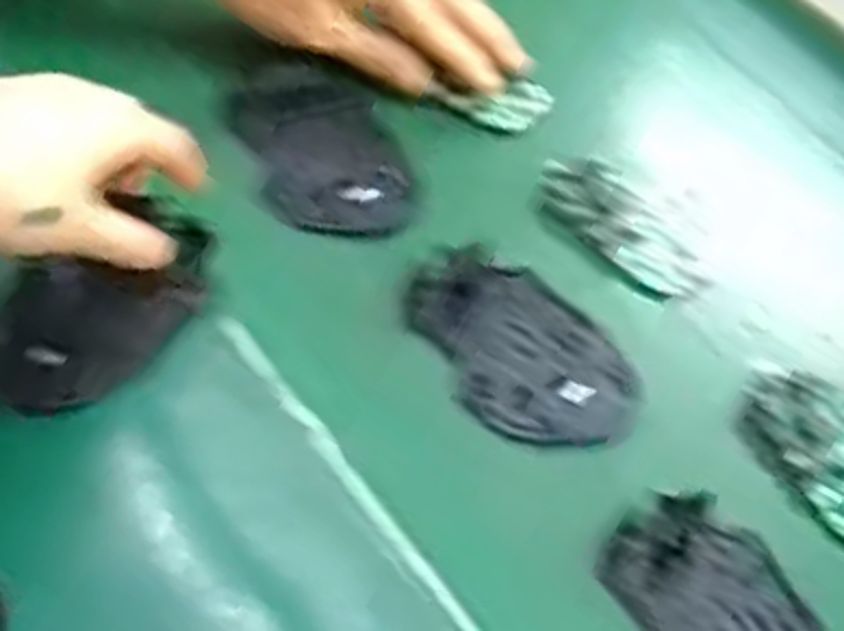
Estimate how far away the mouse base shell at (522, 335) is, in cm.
60.0
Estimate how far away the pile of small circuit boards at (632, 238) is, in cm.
65.7
